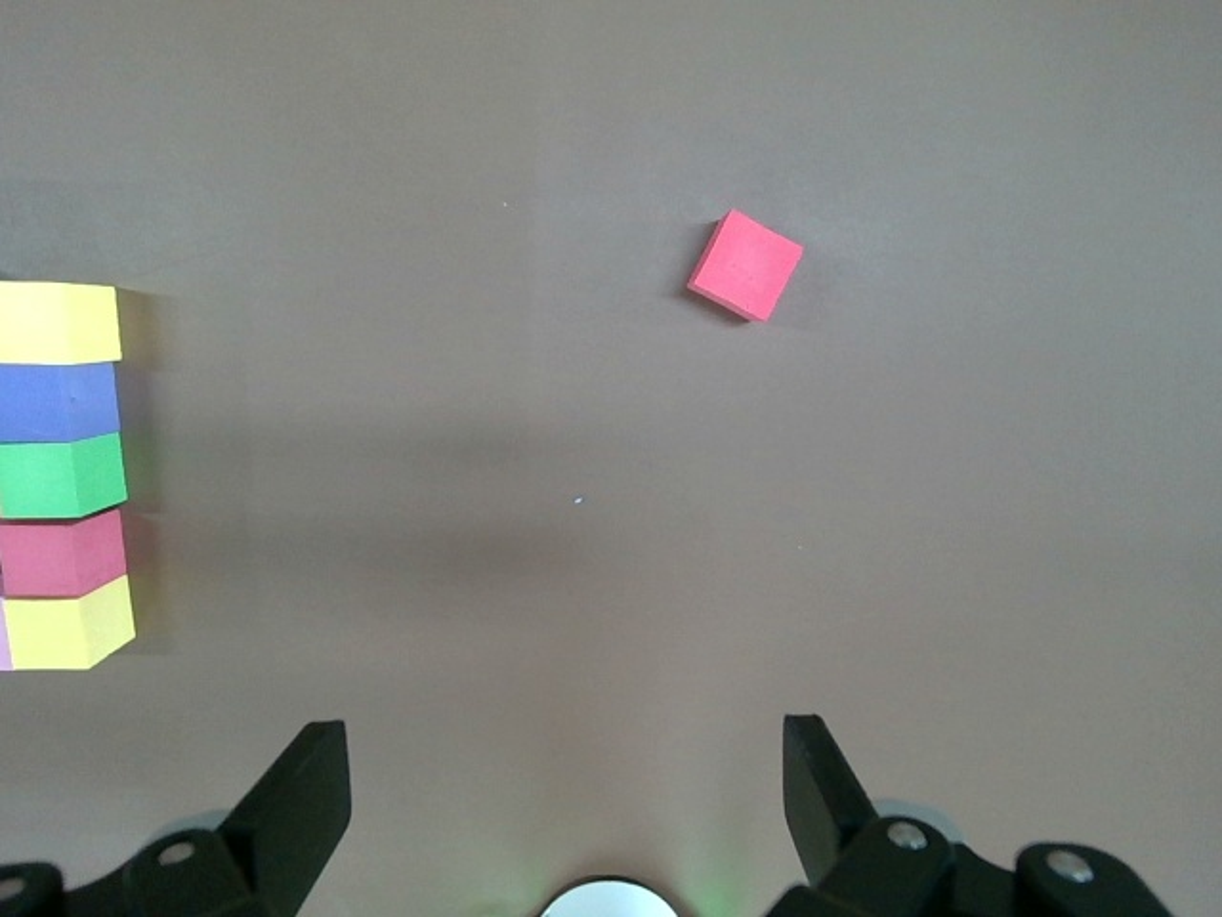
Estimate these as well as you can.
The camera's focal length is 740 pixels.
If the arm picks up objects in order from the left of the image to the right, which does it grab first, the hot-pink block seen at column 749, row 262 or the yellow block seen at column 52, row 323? the yellow block
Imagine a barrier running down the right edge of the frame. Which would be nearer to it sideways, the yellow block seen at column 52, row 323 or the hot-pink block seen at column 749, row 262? the hot-pink block
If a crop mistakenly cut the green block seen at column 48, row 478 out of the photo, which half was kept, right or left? right
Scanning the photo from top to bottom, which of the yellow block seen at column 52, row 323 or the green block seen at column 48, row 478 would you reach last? the green block
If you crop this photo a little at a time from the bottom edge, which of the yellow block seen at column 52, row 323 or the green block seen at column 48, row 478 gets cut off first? the green block
